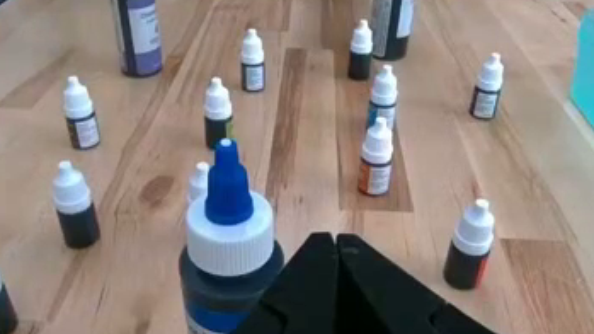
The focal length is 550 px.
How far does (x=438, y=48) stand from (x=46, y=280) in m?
0.400

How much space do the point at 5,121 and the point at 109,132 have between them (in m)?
0.080

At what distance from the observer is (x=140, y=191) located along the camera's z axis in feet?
1.097

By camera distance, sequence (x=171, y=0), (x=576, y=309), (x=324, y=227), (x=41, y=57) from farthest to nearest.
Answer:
(x=171, y=0) > (x=41, y=57) > (x=324, y=227) > (x=576, y=309)

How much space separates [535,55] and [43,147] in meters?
0.434

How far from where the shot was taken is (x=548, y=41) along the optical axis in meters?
0.551

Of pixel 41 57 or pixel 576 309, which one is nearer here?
pixel 576 309

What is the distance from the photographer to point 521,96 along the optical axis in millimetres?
452

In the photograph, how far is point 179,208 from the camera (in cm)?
32.4

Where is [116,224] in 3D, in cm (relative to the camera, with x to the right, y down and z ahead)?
(-10.2, 3.2, 31.1)

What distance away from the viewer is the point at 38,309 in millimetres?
259

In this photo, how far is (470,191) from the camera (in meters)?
0.344

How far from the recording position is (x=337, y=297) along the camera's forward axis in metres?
0.079

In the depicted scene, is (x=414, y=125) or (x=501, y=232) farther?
(x=414, y=125)

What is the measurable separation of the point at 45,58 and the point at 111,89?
0.094 meters

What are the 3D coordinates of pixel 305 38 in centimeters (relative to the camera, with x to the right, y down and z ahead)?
(0.8, -12.5, 53.8)

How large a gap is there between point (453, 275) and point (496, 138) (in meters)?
0.154

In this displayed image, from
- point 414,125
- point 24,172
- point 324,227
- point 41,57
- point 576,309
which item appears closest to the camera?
point 576,309

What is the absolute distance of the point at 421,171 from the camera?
1.187ft

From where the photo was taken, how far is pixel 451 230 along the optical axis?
314mm

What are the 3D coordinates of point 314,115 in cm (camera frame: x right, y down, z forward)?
(1.3, -3.9, 41.6)

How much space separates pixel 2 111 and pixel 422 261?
1.055 feet

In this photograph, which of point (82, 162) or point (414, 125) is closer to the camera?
point (82, 162)
